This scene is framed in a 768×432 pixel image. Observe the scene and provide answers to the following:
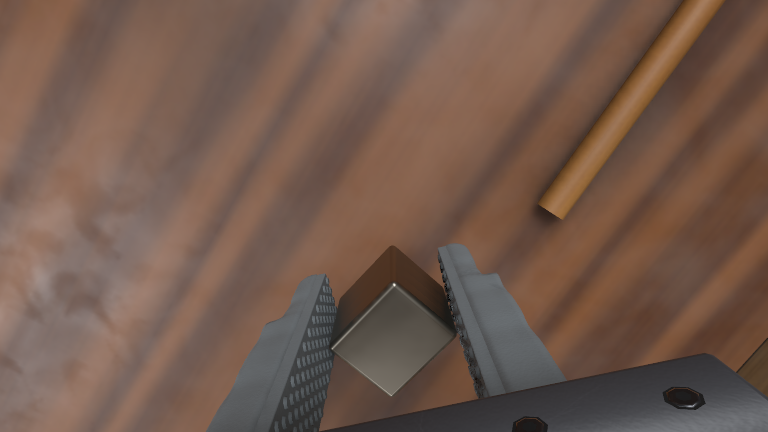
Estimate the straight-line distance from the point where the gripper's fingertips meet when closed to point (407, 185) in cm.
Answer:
8.1

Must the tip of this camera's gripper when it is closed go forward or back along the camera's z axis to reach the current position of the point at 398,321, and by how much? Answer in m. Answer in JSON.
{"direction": "back", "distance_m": 0.032}

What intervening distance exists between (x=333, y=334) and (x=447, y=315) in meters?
0.040

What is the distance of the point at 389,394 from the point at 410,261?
0.051 m

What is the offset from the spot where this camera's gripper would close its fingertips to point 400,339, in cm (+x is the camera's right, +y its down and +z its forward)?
(0.4, 1.3, -3.1)

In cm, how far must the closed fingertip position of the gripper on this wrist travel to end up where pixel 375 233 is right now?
7.6

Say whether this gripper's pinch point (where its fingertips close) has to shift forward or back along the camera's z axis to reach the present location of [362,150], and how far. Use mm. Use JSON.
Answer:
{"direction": "forward", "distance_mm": 62}

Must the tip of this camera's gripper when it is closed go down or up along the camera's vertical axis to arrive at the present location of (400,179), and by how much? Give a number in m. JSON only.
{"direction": "up", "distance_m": 0.048}

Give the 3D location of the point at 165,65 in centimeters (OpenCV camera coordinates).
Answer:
(-11.1, -7.7, 23.3)

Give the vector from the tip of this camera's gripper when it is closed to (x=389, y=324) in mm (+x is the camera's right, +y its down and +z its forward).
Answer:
(0, 7, -32)

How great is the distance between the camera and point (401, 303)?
15.0 centimetres

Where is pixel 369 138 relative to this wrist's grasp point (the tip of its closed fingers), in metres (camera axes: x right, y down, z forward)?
(-0.009, -0.070, 0.060)

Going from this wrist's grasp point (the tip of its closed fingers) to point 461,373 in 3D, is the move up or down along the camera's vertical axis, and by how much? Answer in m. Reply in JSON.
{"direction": "down", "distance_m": 0.068}

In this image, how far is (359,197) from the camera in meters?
0.251

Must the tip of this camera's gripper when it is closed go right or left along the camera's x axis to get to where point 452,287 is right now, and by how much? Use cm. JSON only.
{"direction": "right", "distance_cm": 1.9}

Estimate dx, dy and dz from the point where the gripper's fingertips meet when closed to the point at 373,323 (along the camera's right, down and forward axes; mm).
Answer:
(-5, 7, -32)

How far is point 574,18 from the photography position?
0.755 feet

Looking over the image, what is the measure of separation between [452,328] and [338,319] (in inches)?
1.67

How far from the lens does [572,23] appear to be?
23.1 centimetres

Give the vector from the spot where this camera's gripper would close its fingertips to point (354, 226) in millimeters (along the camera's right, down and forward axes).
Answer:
(-18, -23, 72)
